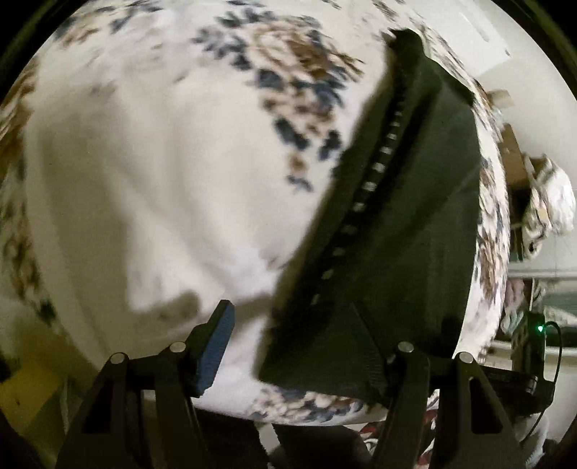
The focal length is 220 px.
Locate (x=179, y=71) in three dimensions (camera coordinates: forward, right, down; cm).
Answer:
(10.7, -8.0, -12.5)

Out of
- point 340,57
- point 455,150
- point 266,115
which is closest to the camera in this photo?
point 266,115

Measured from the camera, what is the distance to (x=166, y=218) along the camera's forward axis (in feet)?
0.41

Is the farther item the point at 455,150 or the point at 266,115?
the point at 455,150

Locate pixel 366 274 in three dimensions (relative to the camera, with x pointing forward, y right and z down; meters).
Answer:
(0.166, 0.061, 0.024)

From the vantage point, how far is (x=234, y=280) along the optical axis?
0.14 meters

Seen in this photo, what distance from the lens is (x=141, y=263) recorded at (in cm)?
12.0

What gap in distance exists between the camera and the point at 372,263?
6.56 inches

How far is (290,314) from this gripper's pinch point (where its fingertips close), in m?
0.03

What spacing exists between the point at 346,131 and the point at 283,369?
198 mm

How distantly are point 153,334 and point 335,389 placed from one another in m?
0.16

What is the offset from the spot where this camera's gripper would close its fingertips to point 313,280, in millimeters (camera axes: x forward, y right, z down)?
(28, 18, -7)

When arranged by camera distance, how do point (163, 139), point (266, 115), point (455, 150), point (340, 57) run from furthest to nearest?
1. point (455, 150)
2. point (340, 57)
3. point (266, 115)
4. point (163, 139)

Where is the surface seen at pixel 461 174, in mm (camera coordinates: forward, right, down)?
(218, 231, -92)

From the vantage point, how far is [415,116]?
0.19 meters

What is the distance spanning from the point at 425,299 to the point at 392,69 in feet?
0.99

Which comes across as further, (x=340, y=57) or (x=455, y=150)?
(x=455, y=150)

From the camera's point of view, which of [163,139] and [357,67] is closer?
[163,139]

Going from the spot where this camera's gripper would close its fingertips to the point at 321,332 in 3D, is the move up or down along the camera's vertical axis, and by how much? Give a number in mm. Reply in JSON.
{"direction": "down", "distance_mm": 32}

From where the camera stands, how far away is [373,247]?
16.5 cm

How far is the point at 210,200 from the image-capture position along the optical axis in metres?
0.13

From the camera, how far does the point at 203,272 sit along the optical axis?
0.450 ft

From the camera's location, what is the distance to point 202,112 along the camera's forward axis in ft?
0.39

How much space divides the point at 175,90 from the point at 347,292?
0.639 ft

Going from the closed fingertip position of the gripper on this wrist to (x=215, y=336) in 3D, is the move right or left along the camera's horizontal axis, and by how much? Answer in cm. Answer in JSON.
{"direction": "left", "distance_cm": 3.3}

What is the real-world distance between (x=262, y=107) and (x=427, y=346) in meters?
0.28
